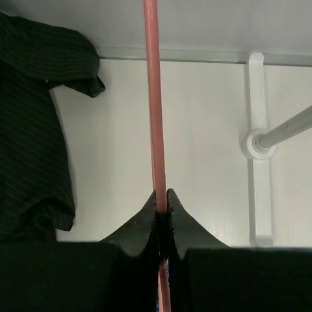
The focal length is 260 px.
Prompt: Farther one, pixel 198,86 or pixel 170,18?
Response: Pixel 198,86.

Prompt: Is pixel 21,23 at less than 100 centimeters from the camera?
Response: Yes.

Prompt: Give me the range from the camera to pixel 253,113.
Response: About 47.3 centimeters.

Prompt: Between pixel 198,86 and pixel 21,23, what's the distance?
Response: About 33.0 centimeters.

Prompt: Compute the norm of the vector from pixel 222,205 to pixel 170,18.
Response: About 34.4 centimeters.

Prompt: Estimate the camera's range to pixel 222,205.
Response: About 46.2 centimeters.

Prompt: What's the distance from my viewpoint to pixel 246,145?
Response: About 45.8 centimeters.

Prompt: I'd like to know the distance between pixel 97,21 and pixel 253,113.
Response: About 33.0 centimeters.

